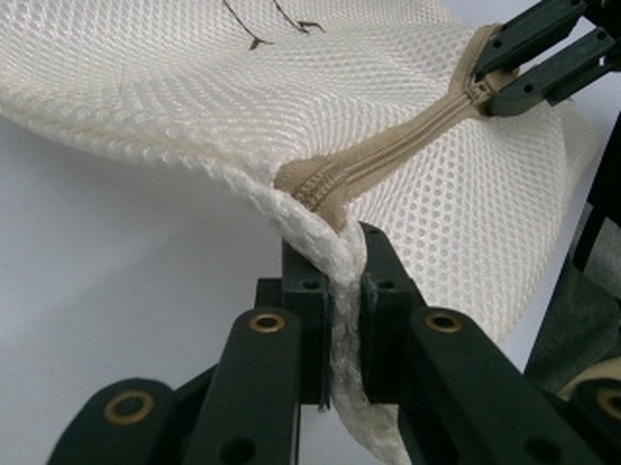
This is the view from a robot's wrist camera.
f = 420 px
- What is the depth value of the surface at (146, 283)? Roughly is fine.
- 12 centimeters.
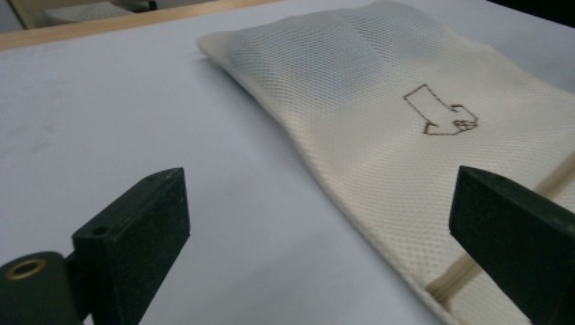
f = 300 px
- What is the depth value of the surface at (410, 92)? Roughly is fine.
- 27 centimeters.
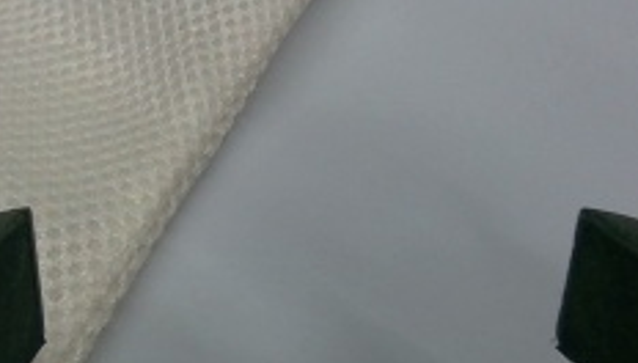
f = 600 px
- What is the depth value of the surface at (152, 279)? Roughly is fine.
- 12 centimeters.
